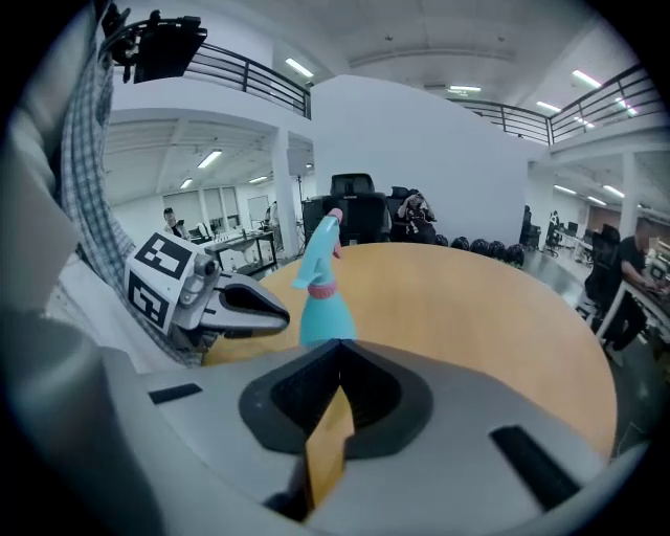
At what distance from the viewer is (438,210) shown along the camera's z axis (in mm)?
2243

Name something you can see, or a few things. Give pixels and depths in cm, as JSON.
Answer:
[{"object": "bottle", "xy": [322, 305], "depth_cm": 14.9}]

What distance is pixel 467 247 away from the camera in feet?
7.098

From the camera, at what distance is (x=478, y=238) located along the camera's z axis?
84.16 inches

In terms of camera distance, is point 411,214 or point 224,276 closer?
point 224,276

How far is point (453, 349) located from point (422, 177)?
8.844ft

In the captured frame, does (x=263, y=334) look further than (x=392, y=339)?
No

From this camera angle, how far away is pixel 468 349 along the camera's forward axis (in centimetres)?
19.8

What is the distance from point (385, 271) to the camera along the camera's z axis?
49.2 centimetres

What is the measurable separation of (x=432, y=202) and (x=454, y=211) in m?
0.400

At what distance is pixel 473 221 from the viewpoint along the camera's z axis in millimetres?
2082

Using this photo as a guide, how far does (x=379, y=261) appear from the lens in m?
0.578

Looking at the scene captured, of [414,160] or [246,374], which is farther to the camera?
[414,160]

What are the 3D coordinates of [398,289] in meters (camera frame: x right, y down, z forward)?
(0.154, 0.066, 0.390)

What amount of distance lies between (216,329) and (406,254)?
0.645m

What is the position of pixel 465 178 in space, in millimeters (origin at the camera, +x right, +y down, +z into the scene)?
(1976, -1332, 1889)

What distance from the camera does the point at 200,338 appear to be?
132mm

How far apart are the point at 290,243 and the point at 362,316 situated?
2.679 m
